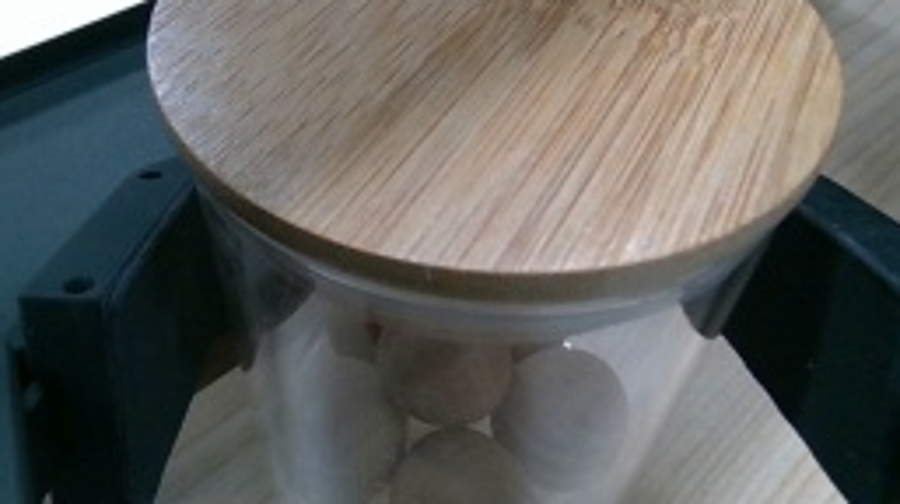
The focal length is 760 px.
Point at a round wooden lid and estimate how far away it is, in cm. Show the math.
Position in the image: (499, 82)
Endpoints: (155, 85), (838, 85)
Apparent size = 838 - 155 = 683 px
Physical size: about 6.0 cm
Depth = focal length * physical size / apparent size = 760 * 6.0 / 683 = 6.7 cm
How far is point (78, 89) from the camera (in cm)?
20.2
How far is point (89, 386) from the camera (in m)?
0.066
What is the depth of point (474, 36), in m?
0.072
